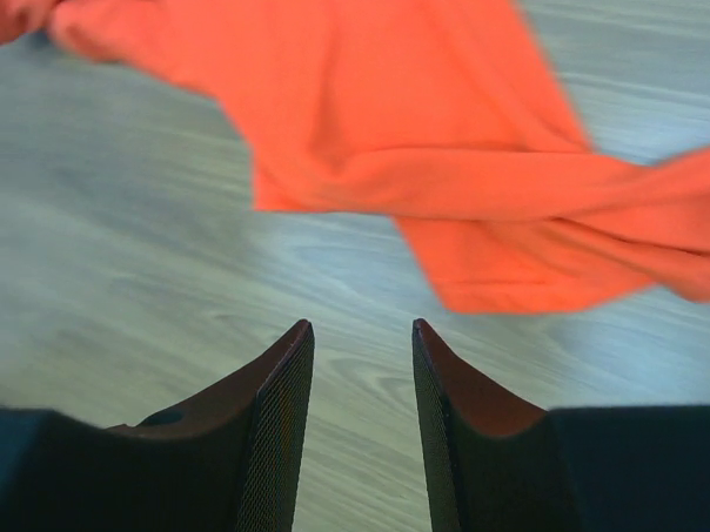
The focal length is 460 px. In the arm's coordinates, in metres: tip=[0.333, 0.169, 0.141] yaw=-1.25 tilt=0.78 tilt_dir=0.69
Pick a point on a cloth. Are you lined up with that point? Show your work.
Cloth: at (406, 101)
Where the gripper would land if lowered straight down: (440, 270)
Error right in the picture ~ -0.020 m
Error up in the picture ~ 0.092 m
Picture right, in the arm's axes = (cos(yaw), sin(yaw)) = (cos(-1.25), sin(-1.25)) = (0.315, -0.949)
Picture up, in the arm's axes = (-sin(yaw), cos(yaw)) = (0.949, 0.315)
Move = error right * picture right + error up * picture up = -0.020 * (0.315, -0.949) + 0.092 * (0.949, 0.315) = (0.081, 0.048) m
New position = tip + move = (0.333, 0.169) + (0.081, 0.048) = (0.414, 0.217) m
Length of the move = sqrt(0.081**2 + 0.048**2) = 0.094 m
Lined up (within 0.02 m)? 0.094 >= 0.02, so no
